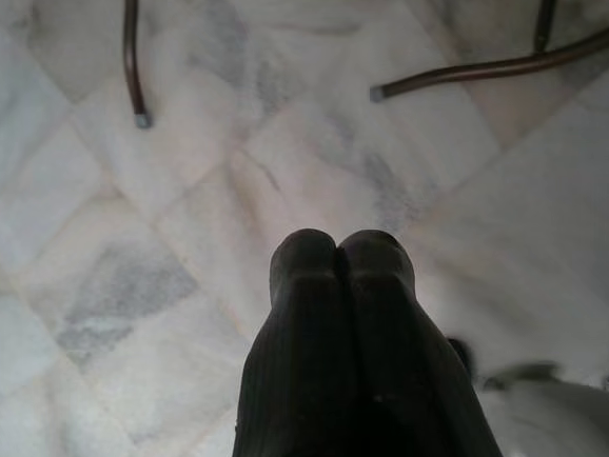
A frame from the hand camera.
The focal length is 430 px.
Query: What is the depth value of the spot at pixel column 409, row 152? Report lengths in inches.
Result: 24.2
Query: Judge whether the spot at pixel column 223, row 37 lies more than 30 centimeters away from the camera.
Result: Yes.
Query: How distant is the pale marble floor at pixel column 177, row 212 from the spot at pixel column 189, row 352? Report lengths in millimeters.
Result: 207
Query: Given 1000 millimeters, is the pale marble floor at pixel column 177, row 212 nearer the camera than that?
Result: Yes.
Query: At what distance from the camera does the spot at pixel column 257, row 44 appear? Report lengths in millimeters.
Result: 658
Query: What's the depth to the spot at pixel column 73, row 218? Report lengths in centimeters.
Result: 66.4
